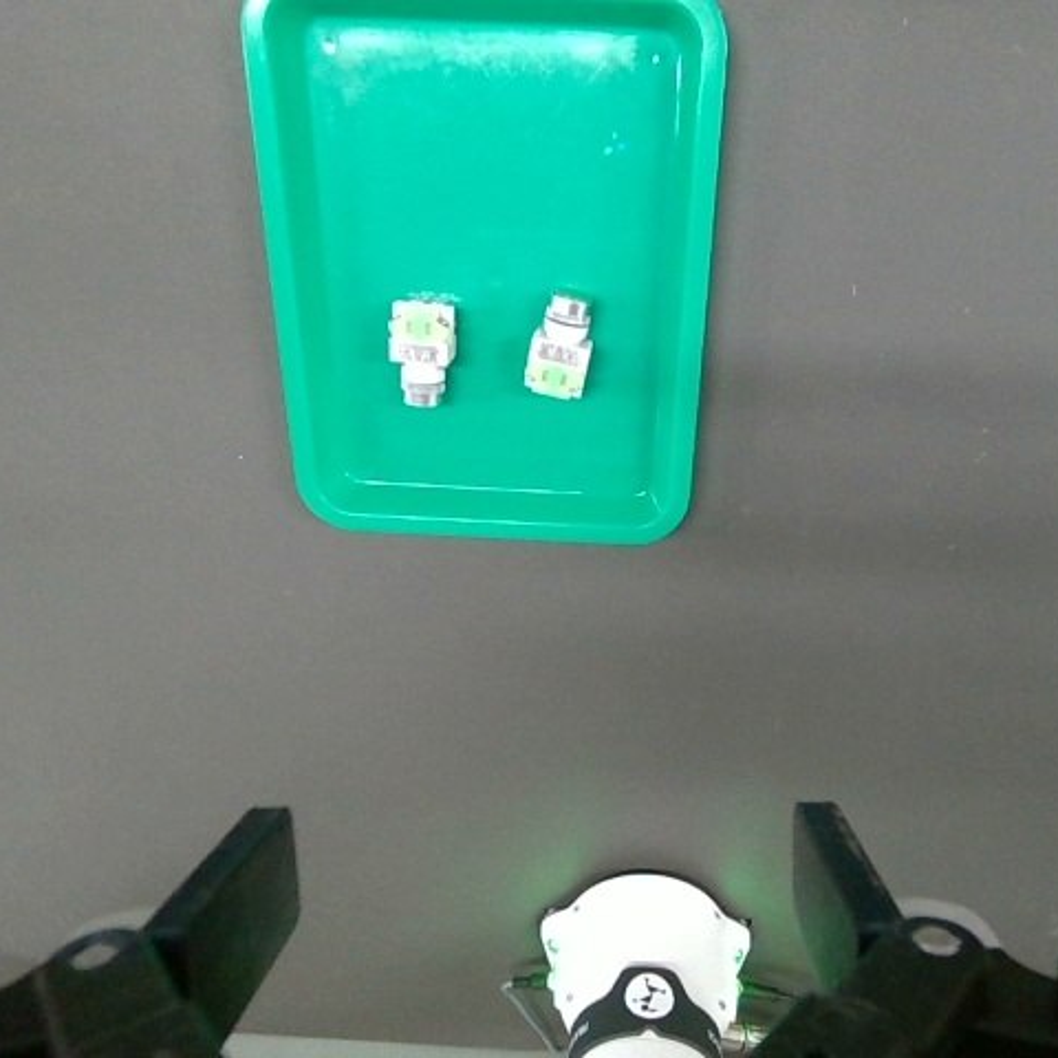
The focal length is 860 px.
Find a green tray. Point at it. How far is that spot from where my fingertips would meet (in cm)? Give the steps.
Where the fingertips would meet: at (548, 861), depth ~ 16.4 cm
Green tray: at (483, 131), depth ~ 50.3 cm
Ahead = object depth - fingertip depth = 50.3 - 16.4 = 33.9 cm
Right of the fingertips ~ -5.9 cm
Down from the fingertips ~ -30.3 cm
Total distance = sqrt(ahead**2 + right**2 + down**2) = sqrt(33.9**2 + (-5.9)**2 + (-30.3)**2) = 45.8 cm
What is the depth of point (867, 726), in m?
0.674
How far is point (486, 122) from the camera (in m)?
0.500
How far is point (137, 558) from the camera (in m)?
0.639
